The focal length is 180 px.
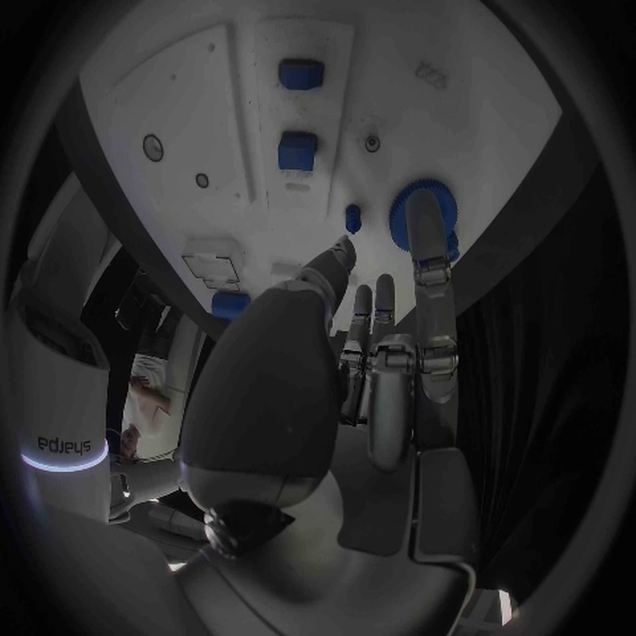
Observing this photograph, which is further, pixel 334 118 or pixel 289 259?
pixel 289 259

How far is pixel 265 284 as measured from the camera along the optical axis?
253mm

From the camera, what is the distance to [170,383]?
1429mm

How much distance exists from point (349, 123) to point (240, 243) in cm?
15.0

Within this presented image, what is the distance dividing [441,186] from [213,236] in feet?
0.750

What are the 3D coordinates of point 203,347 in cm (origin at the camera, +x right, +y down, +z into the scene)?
(-126.1, 25.3, 168.8)

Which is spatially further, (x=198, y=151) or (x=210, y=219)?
(x=210, y=219)

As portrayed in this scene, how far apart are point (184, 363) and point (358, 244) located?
2052 mm

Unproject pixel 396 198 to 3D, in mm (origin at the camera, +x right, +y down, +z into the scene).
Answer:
(62, -79, 128)

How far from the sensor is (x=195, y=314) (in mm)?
390

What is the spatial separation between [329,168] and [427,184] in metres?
0.075

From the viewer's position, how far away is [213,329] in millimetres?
464

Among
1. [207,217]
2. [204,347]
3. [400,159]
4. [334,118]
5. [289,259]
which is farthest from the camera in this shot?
[204,347]

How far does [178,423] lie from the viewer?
1.350 meters

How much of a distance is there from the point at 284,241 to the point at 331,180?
0.083 metres

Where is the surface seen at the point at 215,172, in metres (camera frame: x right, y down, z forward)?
(-0.084, -0.093, 0.111)

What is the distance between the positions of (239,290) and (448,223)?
0.282m

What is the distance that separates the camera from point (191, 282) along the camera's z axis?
261 mm

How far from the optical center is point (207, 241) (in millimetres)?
179

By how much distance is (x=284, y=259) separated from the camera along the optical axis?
0.207 m

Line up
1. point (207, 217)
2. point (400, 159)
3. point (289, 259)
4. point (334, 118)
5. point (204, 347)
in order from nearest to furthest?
point (334, 118)
point (400, 159)
point (207, 217)
point (289, 259)
point (204, 347)

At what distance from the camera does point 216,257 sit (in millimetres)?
176

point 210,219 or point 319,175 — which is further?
point 210,219
